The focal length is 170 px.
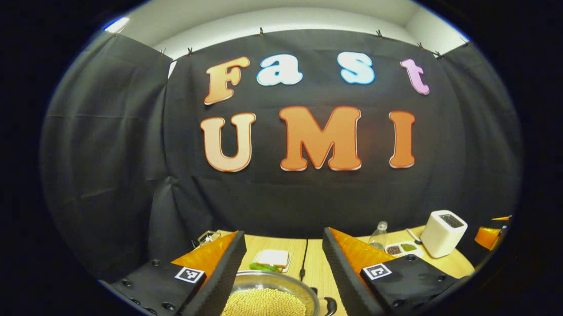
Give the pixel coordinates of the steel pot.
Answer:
(264, 309)

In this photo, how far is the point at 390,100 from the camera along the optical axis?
592 millimetres

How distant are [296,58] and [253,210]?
3.015 ft

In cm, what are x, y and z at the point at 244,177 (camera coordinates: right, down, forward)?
(-18.7, 11.1, 80.1)

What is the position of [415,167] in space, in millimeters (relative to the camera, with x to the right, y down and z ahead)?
(664, 49, 597)

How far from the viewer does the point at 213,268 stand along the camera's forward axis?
6.7 cm

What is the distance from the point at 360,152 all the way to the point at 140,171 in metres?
1.198

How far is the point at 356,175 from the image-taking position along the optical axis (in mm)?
675

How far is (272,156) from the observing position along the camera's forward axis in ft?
2.473

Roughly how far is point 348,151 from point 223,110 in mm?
663

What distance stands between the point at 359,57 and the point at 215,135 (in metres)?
0.891

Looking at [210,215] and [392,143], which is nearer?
[392,143]

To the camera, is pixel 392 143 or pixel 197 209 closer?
pixel 392 143

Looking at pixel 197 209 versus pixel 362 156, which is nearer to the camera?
pixel 362 156

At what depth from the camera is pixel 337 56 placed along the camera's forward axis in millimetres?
615

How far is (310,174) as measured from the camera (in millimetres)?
723

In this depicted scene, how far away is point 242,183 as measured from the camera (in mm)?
809

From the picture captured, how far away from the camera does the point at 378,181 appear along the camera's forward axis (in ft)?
2.145
